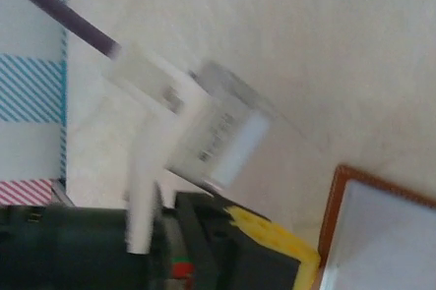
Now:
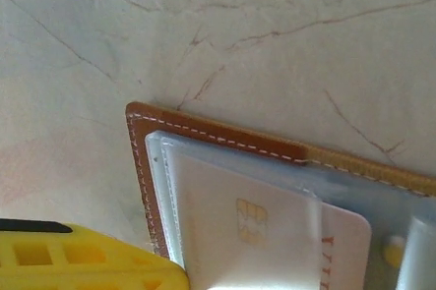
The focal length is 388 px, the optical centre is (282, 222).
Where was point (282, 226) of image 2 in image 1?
[407, 234]
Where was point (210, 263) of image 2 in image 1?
[354, 253]
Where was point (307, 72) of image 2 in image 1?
[432, 171]
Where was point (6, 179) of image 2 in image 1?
hidden
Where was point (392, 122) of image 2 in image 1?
out of view
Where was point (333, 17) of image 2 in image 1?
out of view
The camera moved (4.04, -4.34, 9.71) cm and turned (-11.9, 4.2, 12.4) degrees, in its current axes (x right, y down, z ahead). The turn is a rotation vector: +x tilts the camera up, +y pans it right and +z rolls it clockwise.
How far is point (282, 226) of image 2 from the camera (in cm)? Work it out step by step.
Same point in image 1: (407, 234)
Lens distortion: small
Without the rotation = (407, 234) rotated by (11.9, -4.2, -12.4) degrees = (370, 130)
Shift in y = 130 − 226 = -96 px
Pixels from centre = 130 − 222 = -92 px
Depth = (focal length × move down − pixels from centre × move ahead) / shift = (388 × (-4.34) − (-92) × 9.71) / (-96) = (-1683.92 − (-893.32)) / (-96) = -790.6 / (-96) = 8.2 cm
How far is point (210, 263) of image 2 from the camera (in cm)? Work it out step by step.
Same point in image 1: (354, 253)
Lens distortion: small
Without the rotation = (354, 253) rotated by (11.9, -4.2, -12.4) degrees = (322, 160)
Shift in x = 322 − 210 = 112 px
Pixels from centre = 322 − 282 = 40 px
Depth = (focal length × move right − pixels from centre × move ahead) / shift = (388 × 4.04 − 40 × 9.71) / 112 = (1567.52 − 388.4) / 112 = 1179.12 / 112 = 10.5 cm
